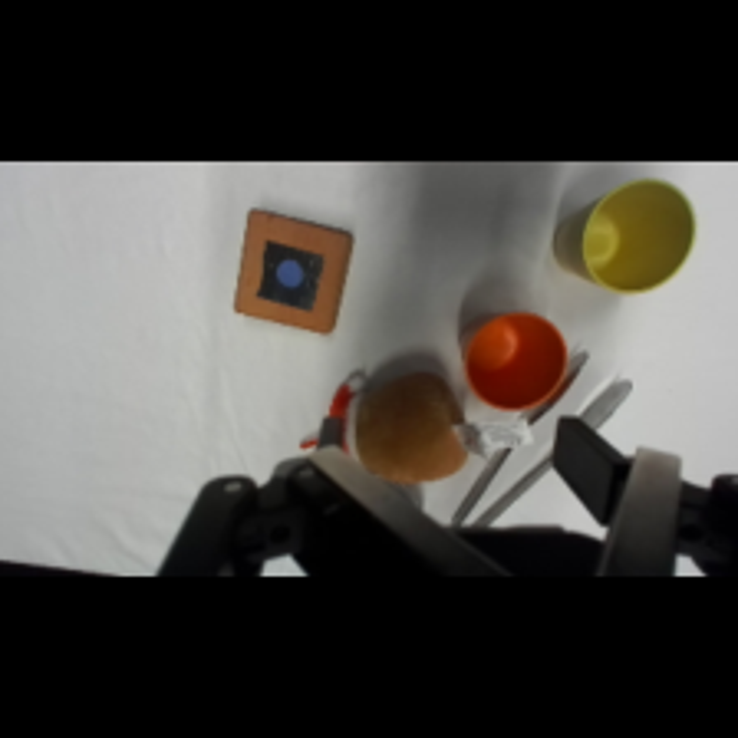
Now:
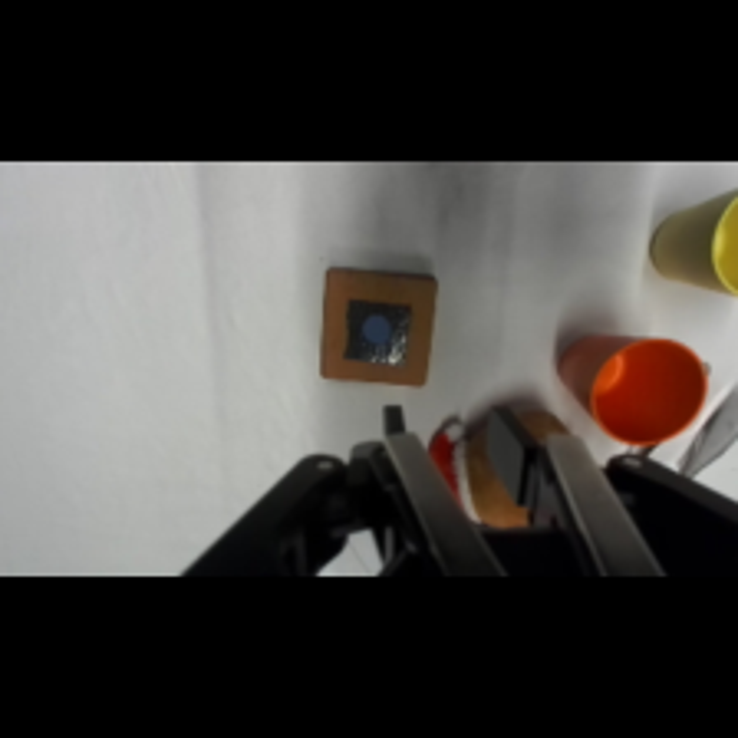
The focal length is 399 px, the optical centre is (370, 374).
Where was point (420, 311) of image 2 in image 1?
[331, 262]
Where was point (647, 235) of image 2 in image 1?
[552, 229]
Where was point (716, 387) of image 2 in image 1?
[597, 376]
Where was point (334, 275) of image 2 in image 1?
[255, 216]
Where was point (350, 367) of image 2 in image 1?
[262, 305]
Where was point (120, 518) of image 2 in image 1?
[32, 425]
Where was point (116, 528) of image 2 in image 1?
[28, 434]
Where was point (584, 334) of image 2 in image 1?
[486, 312]
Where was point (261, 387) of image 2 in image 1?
[183, 316]
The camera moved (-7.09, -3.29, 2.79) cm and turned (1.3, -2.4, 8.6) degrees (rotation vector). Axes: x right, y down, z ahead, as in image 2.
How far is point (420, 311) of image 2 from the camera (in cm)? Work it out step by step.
In image 1: (331, 262)
Lens distortion: small
Without the rotation = (331, 262) rotated by (-1.3, 2.4, -8.6) degrees = (332, 278)
Parallax in x = 332 - 420 = -88 px
Pixels from centre = 332 - 370 = -38 px
Depth = (focal length * move right - pixels from centre * move ahead) / parallax = (399 * (-7.09) - (-38) * 2.79) / (-88) = (-2828.91 - (-106.02)) / (-88) = -2722.89 / (-88) = 30.9 cm
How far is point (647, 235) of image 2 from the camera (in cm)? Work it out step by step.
In image 1: (552, 229)
Lens distortion: small
Without the rotation = (552, 229) rotated by (-1.3, 2.4, -8.6) degrees = (547, 209)
Parallax in x = 547 - 647 = -100 px
Pixels from centre = 547 - 370 = 177 px
Depth = (focal length * move right - pixels from centre * move ahead) / parallax = (399 * (-7.09) - 177 * 2.79) / (-100) = (-2828.91 - 493.83) / (-100) = -3322.74 / (-100) = 33.2 cm
